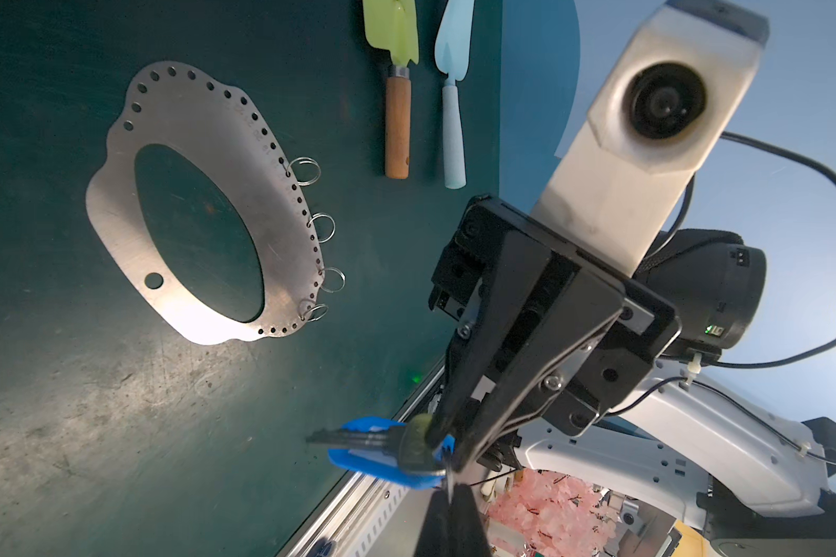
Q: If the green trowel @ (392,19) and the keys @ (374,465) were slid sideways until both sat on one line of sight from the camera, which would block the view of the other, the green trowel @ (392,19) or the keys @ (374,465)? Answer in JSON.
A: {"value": "the keys"}
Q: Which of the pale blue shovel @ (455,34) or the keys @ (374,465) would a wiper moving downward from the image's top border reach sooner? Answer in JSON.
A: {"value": "the pale blue shovel"}
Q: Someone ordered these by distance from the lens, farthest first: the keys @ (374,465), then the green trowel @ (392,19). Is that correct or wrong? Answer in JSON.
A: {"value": "wrong"}
